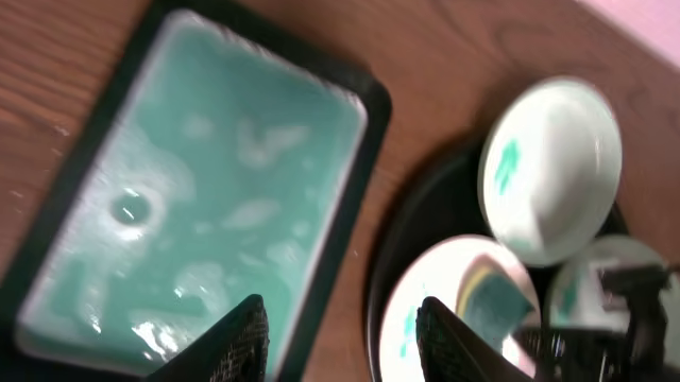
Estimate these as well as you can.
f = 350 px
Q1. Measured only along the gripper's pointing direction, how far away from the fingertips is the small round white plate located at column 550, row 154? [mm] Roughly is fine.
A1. about 271 mm

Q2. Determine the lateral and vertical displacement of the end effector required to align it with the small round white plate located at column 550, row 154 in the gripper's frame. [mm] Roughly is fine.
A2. right 219 mm, down 51 mm

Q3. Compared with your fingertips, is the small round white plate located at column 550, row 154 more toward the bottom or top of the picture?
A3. top

